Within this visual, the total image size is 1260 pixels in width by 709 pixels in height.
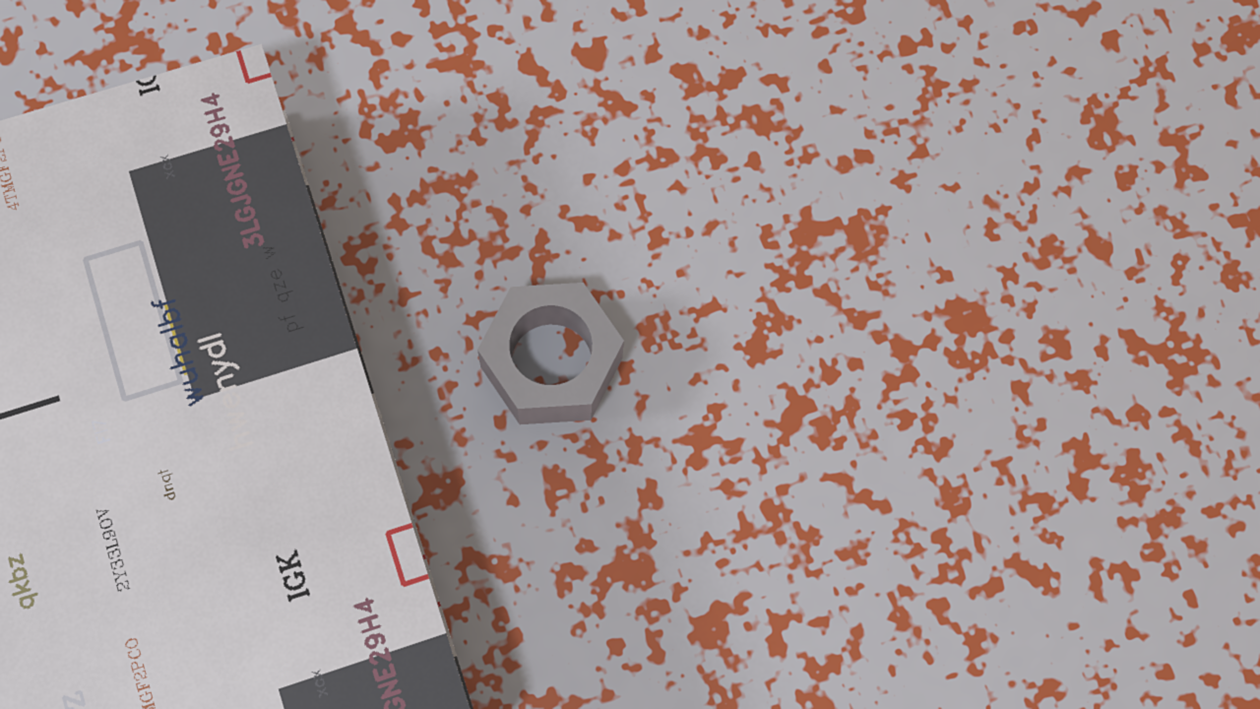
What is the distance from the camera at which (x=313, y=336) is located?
14.70 inches

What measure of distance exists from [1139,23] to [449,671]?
211mm

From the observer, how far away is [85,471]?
0.36 m

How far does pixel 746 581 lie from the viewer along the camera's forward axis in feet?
1.31

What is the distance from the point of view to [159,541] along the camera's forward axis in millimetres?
362

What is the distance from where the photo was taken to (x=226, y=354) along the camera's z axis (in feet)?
1.22

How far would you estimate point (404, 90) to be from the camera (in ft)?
1.40

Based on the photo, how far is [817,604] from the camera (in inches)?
15.66

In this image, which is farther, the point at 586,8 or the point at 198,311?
the point at 586,8

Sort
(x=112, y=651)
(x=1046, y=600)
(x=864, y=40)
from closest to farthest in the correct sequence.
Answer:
(x=112, y=651) < (x=1046, y=600) < (x=864, y=40)

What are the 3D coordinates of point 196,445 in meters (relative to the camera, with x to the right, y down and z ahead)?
(-0.081, 0.017, 0.367)

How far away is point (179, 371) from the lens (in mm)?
371

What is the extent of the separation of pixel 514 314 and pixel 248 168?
0.06m

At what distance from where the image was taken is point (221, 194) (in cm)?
38.1

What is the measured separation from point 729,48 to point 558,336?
0.08 meters

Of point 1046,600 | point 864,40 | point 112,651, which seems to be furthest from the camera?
point 864,40

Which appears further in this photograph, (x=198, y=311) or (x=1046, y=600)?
(x=1046, y=600)

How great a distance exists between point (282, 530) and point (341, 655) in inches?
1.02

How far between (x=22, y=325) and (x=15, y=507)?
3.5 centimetres

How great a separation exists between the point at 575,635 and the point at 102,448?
100mm

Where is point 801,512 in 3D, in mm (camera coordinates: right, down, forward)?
(35, 32, 403)

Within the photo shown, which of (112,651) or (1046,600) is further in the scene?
(1046,600)

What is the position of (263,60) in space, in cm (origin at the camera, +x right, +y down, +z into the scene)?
(-7.2, -5.8, 38.9)
